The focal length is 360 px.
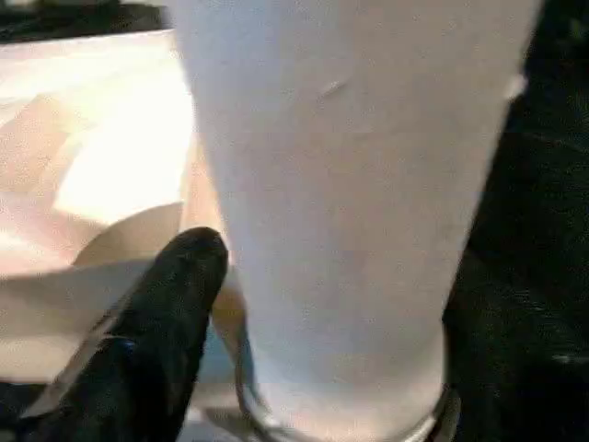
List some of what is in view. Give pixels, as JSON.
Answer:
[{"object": "metal-looking ring", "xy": [276, 423]}]

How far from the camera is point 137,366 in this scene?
62 millimetres
